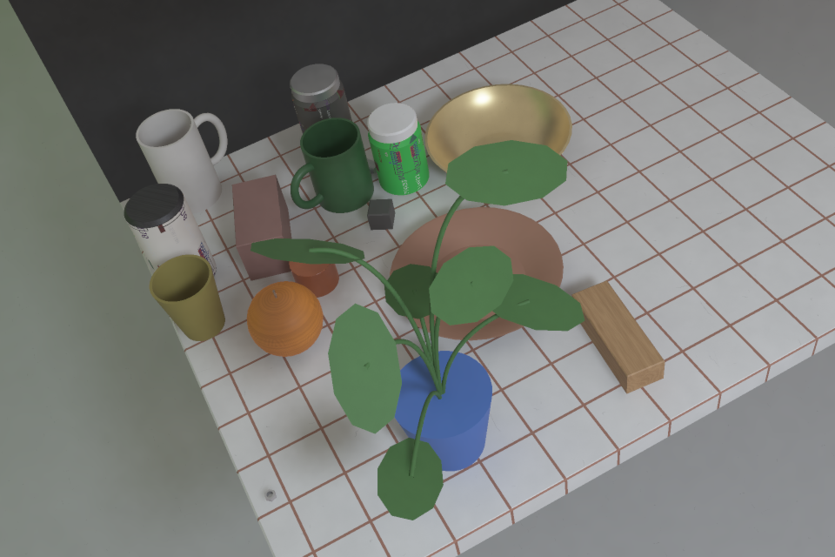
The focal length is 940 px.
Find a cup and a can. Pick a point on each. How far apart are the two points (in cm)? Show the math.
Cup: at (183, 285), depth: about 102.6 cm
Can: at (165, 224), depth: about 98.8 cm
Gap in the image plane: about 6.4 cm
Depth gap = 102.6 - 98.8 = 3.8 cm
Straight-line distance = sqrt(gap in the image plane^2 + depth gap^2) = sqrt(6.4^2 + 3.8^2) = 7.4 cm
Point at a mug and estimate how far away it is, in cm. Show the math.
Pixel: (183, 155)
Edges: (168, 109), (214, 202)
Apparent size = sqrt((214 - 168)^2 + (202 - 109)^2) = 104 px
Actual size: about 12.4 cm
Depth = focal length * actual size / apparent size = 940 * 12.4 / 104 = 112.1 cm
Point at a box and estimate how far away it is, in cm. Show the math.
Pixel: (260, 224)
Edges: (256, 179), (268, 276)
Apparent size = sqrt((268 - 256)^2 + (276 - 179)^2) = 98 px
Actual size: about 11.6 cm
Depth = focal length * actual size / apparent size = 940 * 11.6 / 98 = 111.3 cm
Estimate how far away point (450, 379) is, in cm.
84.5
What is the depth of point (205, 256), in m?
1.058
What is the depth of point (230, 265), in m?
1.095
